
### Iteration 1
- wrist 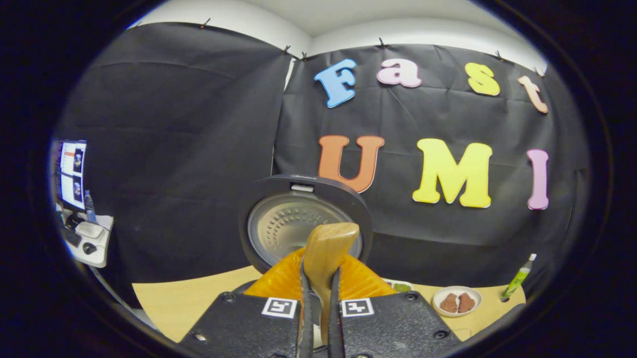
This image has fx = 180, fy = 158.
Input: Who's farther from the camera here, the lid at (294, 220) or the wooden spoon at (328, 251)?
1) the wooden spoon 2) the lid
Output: 2
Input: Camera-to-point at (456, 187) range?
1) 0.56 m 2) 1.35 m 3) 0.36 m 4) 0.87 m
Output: 1
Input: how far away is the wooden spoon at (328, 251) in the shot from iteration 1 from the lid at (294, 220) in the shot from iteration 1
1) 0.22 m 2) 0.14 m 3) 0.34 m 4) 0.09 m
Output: 2
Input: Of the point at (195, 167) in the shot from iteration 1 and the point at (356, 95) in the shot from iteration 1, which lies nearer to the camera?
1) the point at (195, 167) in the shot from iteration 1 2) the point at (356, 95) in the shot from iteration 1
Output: 1

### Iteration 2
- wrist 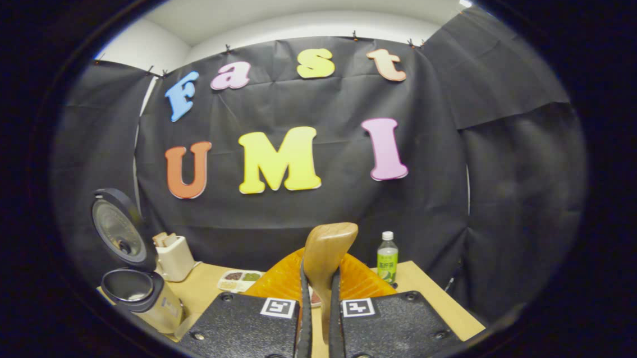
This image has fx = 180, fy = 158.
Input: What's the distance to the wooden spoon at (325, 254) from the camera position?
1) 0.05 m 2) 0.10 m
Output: 2
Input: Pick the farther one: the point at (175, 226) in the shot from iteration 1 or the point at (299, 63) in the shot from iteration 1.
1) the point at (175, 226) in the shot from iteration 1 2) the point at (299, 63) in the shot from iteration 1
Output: 2
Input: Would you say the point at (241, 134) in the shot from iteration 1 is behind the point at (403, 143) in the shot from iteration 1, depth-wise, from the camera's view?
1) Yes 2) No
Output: 1
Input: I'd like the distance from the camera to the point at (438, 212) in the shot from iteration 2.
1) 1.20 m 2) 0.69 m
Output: 2
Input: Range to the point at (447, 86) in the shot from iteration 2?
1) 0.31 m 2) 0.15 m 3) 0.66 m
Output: 3
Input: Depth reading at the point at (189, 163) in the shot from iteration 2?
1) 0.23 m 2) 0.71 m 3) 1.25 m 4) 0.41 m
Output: 2
